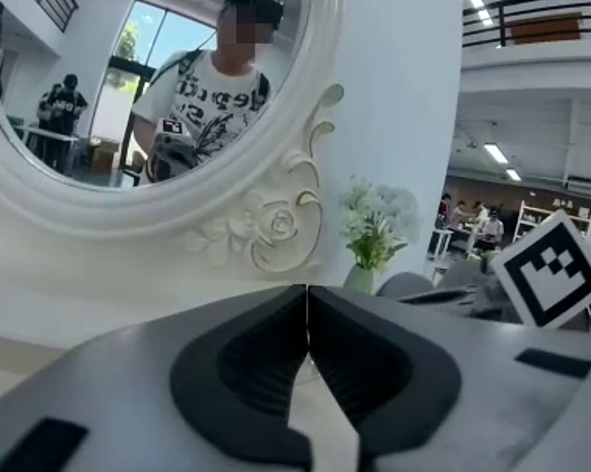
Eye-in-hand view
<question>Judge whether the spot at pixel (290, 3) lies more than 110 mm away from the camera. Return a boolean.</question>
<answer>true</answer>
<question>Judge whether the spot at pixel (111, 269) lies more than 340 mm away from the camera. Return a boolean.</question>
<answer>false</answer>
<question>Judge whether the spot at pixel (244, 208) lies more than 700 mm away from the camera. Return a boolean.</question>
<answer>false</answer>
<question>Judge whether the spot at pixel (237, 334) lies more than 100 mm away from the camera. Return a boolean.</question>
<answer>false</answer>
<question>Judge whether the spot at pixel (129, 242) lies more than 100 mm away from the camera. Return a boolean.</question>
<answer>true</answer>
